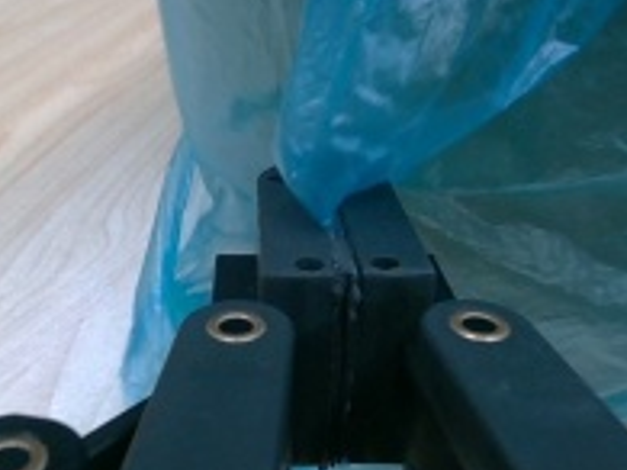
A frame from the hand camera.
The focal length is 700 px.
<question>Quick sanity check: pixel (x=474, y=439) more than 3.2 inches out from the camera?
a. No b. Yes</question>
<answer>a. No</answer>
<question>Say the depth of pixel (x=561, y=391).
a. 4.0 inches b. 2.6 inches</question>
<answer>b. 2.6 inches</answer>
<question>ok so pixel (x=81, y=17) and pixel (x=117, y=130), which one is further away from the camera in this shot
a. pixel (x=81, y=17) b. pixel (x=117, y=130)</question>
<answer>a. pixel (x=81, y=17)</answer>
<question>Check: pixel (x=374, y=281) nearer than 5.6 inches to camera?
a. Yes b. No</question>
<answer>a. Yes</answer>
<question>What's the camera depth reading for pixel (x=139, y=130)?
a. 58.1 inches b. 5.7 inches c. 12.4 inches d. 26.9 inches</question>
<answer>c. 12.4 inches</answer>
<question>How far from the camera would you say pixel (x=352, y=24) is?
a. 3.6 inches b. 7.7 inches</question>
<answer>a. 3.6 inches</answer>
